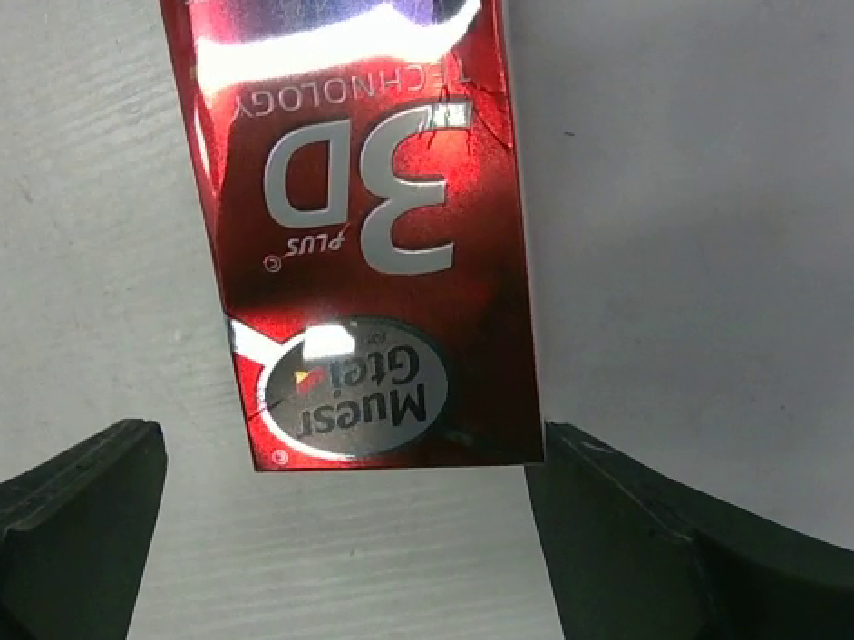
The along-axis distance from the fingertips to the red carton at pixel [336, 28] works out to 2.1 centimeters.
